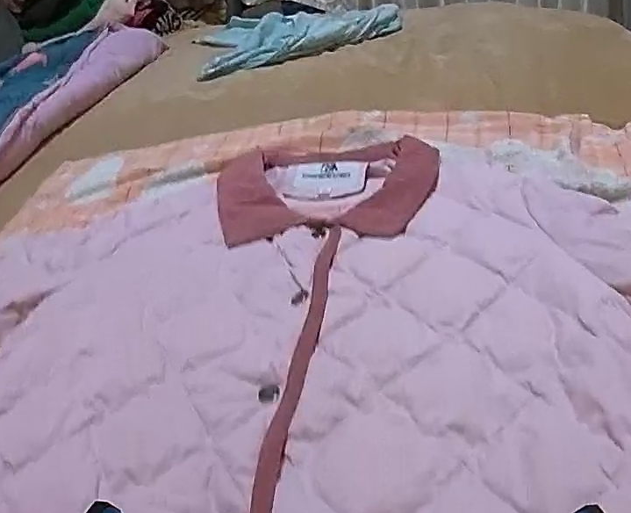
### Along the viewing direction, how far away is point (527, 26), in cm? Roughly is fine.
126 cm

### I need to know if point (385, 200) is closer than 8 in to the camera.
no

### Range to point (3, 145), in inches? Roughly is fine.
35 in

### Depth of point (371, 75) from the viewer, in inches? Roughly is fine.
38 in

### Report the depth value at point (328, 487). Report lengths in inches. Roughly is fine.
10 in

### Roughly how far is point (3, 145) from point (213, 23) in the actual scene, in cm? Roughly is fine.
178 cm

